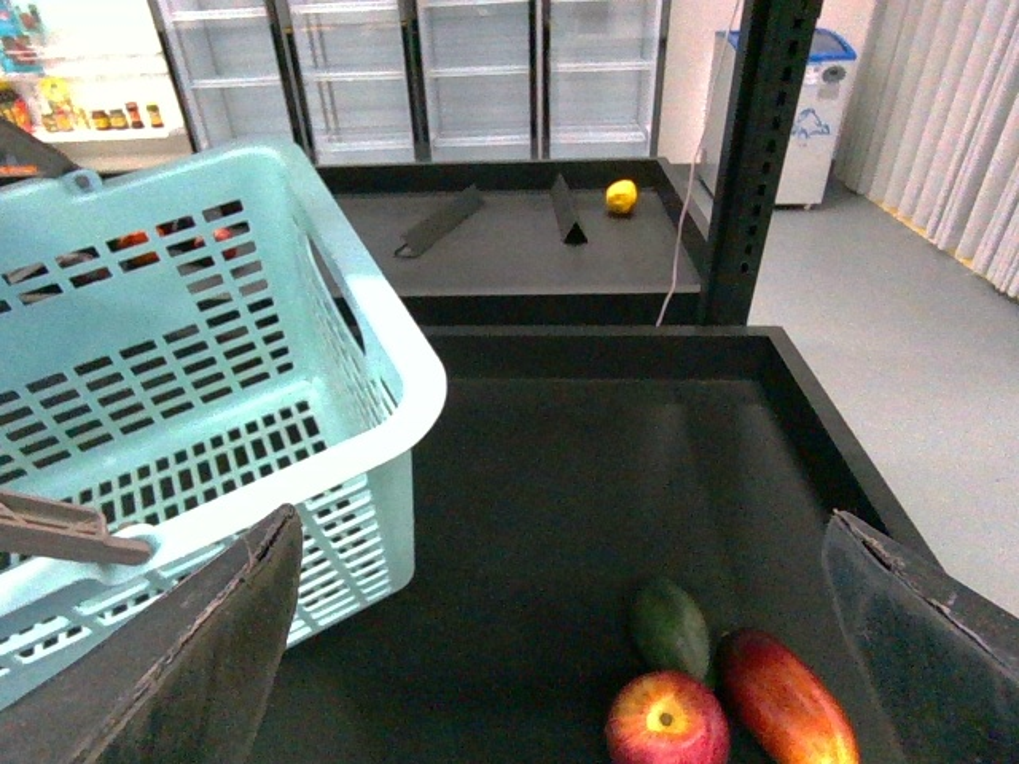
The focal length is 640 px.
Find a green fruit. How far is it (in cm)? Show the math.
Pixel: (672, 626)
Opposite edges: (629, 629), (707, 629)
Size in the image = 707 − 629 = 78 px
Real size ≈ 6.1 cm
Distance from the camera = focal length × real size ÷ size in the image = 640 × 6.1 ÷ 78 = 50.1 cm
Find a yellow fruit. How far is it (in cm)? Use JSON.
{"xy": [621, 198], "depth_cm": 135.3}
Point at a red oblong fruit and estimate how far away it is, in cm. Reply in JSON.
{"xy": [790, 701], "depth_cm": 43.2}
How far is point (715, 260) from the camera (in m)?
0.817
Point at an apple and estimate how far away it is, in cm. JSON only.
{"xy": [664, 721], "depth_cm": 41.0}
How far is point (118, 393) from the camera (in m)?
0.462
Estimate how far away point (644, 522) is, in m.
0.644
